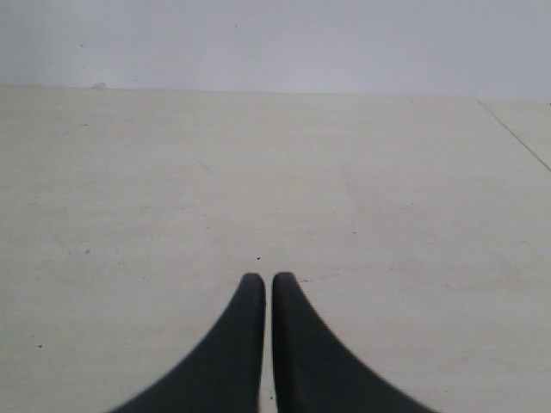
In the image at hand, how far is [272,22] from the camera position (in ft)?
1.990

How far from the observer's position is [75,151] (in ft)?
1.661

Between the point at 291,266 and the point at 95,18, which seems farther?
the point at 95,18

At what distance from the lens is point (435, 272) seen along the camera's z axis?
36.8cm

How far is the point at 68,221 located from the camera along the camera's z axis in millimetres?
403

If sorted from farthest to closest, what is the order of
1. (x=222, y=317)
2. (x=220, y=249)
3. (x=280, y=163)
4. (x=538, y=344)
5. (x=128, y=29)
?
(x=128, y=29) → (x=280, y=163) → (x=220, y=249) → (x=538, y=344) → (x=222, y=317)

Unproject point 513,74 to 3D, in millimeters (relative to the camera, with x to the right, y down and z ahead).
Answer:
(373, -178, 668)

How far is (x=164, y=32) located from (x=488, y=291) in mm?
521

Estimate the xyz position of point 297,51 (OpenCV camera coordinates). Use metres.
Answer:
(0.034, -0.205, 0.634)

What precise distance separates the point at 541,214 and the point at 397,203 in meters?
0.147

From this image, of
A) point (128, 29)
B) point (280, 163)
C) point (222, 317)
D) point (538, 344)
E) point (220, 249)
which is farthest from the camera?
point (128, 29)

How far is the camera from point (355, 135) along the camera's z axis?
0.571 metres

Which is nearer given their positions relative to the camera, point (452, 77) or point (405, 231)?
point (405, 231)

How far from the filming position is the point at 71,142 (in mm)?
525

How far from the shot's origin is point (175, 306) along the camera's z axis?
0.327 metres

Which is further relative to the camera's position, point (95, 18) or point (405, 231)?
point (95, 18)

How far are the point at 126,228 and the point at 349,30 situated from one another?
424 millimetres

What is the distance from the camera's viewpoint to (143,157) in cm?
50.2

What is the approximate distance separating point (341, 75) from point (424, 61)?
12.7 cm

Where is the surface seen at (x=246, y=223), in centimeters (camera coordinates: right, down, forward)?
(-2.7, 3.4, 41.1)

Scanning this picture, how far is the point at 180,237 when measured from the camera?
0.391m

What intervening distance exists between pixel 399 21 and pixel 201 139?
333mm

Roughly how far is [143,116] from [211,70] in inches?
5.16
